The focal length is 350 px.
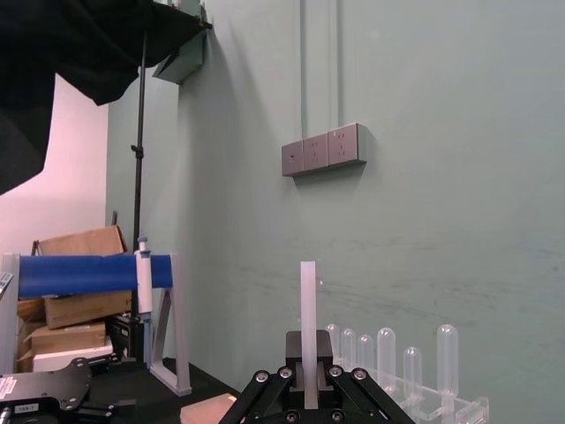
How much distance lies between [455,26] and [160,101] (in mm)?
1489

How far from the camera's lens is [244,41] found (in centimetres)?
120.6

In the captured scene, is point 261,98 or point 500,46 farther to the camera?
point 261,98

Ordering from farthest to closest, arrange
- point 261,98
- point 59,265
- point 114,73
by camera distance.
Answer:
point 114,73
point 261,98
point 59,265

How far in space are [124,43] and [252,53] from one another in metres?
0.48

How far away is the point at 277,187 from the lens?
3.436ft

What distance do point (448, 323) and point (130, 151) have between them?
6.955 ft

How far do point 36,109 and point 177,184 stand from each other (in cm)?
58.6

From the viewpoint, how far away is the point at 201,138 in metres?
1.42

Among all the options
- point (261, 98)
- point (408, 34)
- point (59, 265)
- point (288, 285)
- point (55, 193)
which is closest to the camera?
point (59, 265)

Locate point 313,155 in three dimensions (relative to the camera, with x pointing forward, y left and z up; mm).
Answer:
(887, -71, 157)

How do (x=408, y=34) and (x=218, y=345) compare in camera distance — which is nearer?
(x=408, y=34)

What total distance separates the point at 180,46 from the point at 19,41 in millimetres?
514

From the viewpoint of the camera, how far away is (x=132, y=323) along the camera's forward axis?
1167 millimetres

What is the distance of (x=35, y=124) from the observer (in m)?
1.15

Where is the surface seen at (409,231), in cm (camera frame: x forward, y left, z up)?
(72.2, -25.6, -3.0)

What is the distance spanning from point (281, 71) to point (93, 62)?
2.235 ft

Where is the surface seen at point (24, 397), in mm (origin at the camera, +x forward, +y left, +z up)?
(382, 289, -198)

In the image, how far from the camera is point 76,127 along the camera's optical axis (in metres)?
2.46

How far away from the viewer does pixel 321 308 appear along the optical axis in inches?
35.28

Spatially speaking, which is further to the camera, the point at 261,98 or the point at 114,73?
the point at 114,73

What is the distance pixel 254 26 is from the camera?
1.16 meters

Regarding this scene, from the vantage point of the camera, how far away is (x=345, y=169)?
85.4cm
